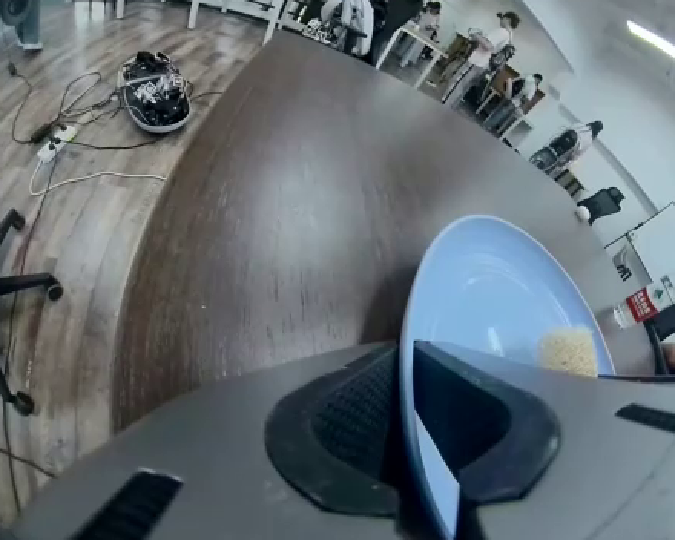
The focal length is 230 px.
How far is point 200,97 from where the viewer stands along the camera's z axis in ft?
3.680

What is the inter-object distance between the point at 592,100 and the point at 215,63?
522.9cm

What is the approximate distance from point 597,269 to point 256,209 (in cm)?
69.2

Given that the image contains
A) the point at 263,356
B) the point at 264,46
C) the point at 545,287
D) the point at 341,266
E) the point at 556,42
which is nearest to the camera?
the point at 263,356

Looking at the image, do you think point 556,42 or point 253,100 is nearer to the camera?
point 253,100

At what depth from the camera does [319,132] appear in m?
0.185

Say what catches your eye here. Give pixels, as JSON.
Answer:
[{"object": "sponge", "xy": [568, 349]}]

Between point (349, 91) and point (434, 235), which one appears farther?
point (349, 91)

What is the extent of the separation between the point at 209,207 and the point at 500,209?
31.6 cm

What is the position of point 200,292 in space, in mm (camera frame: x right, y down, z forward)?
(-63, 11, 106)

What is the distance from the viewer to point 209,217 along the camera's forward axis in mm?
122

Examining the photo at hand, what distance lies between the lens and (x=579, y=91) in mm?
1824

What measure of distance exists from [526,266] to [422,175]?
0.137m

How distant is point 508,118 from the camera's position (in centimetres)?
302.8

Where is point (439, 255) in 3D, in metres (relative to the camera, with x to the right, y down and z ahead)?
(0.061, -0.008, 0.130)

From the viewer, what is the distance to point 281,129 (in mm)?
170

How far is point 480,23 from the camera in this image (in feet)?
7.628

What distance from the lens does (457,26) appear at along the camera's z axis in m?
2.588
